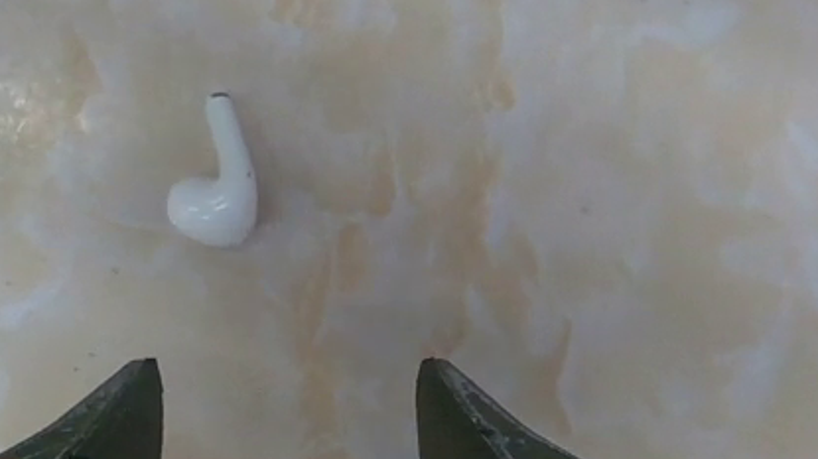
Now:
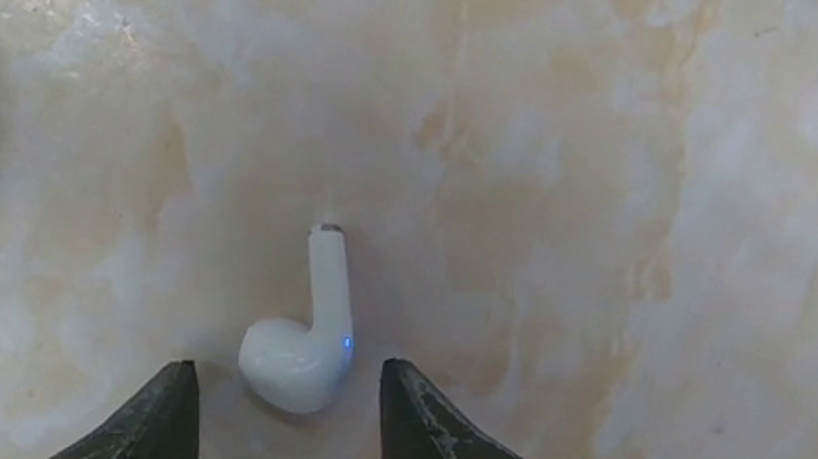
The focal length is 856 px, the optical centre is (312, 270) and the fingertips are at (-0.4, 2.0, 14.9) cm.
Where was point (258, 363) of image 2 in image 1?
[185, 215]
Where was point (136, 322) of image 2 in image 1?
[80, 207]
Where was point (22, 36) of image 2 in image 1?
out of view
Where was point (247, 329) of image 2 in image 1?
[169, 190]
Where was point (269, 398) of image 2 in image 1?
[199, 239]
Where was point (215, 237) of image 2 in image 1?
[129, 123]
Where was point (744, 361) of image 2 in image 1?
[590, 147]
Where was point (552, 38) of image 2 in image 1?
out of view
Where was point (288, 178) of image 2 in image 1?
[177, 64]
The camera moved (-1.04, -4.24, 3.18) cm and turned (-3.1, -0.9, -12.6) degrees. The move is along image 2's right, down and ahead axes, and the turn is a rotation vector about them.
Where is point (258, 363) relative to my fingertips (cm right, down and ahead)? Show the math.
Same point in image 1: (185, 215)
Lens distortion: small
With the camera's turn undone = (185, 215) rotated by (3.1, 0.9, 12.6) degrees = (218, 144)
Parallax in y = 144 - 363 = -219 px
Pixels from centre = 144 - 270 = -126 px
Depth = (focal length × move down - pixels from centre × move ahead) / parallax = (856 × (-4.24) - (-126) × 3.18) / (-219) = (-3629.44 - (-400.68)) / (-219) = -3228.76 / (-219) = 14.7 cm
Right of the camera = (x - centre x) × depth / focal length = (258 - 312) × 14.7 / 856 = -0.9 cm
Down from the camera = (y - centre y) × depth / focal length = (363 - 270) × 14.7 / 856 = 1.6 cm
From the fingertips = (right, down, depth) - fingertips = (-0.9, 1.6, 14.7) - (-0.4, 2.0, 14.9) = (-0.5, -0.4, -0.2) cm
Between the fingers? yes
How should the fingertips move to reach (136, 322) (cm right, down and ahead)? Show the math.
Same point in image 1: (80, 207)
Lens distortion: small
With the camera's turn undone = (80, 207) rotated by (3.1, 0.9, 12.6) degrees = (117, 113)
Parallax in y = 113 - 322 = -209 px
Pixels from centre = 113 - 270 = -157 px
Depth = (focal length × move down - pixels from centre × move ahead) / parallax = (856 × (-4.24) - (-157) × 3.18) / (-209) = (-3629.44 - (-499.26)) / (-209) = -3130.18 / (-209) = 15.0 cm
Right of the camera = (x - centre x) × depth / focal length = (136 - 312) × 15.0 / 856 = -3.1 cm
Down from the camera = (y - centre y) × depth / focal length = (322 - 270) × 15.0 / 856 = 0.9 cm
From the fingertips = (right, down, depth) - fingertips = (-3.1, 0.9, 15.0) - (-0.4, 2.0, 14.9) = (-2.7, -1.1, 0.1) cm
Between the fingers? maybe
